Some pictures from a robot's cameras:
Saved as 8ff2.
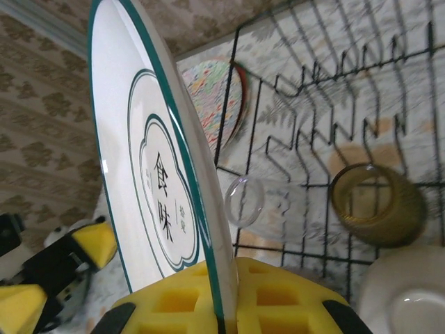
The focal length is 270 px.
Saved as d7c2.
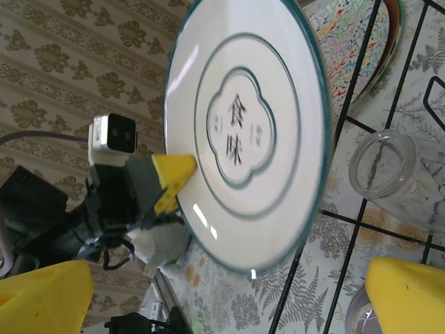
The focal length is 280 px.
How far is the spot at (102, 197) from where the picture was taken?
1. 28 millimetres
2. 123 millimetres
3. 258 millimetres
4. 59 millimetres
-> 3.
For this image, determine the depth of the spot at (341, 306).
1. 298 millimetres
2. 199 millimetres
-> 1.
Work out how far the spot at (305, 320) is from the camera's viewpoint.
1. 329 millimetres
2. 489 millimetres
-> 1.
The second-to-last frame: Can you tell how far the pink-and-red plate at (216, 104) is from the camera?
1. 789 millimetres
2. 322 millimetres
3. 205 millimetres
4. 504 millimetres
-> 4.
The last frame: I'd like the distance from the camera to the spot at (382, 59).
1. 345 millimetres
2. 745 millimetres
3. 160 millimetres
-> 1.
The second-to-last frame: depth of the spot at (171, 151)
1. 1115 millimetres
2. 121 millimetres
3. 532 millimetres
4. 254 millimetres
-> 2.
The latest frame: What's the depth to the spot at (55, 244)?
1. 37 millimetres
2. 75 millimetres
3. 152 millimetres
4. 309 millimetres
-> 4.
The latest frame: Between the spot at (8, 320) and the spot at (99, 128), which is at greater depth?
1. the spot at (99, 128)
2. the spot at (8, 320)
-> 1.
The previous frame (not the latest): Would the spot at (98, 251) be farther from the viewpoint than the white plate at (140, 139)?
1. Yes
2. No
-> 1.
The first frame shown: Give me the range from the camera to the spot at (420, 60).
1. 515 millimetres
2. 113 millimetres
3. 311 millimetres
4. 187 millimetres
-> 3.
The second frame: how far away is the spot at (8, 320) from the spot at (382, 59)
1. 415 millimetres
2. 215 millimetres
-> 1.
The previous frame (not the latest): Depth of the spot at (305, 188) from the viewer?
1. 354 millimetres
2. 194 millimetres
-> 1.
